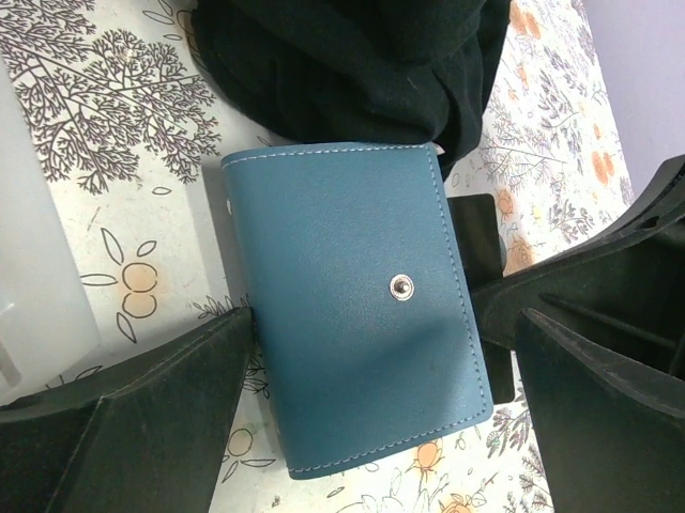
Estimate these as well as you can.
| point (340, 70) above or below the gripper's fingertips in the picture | above |
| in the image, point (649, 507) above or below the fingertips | below |
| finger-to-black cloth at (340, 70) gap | 7.9cm |
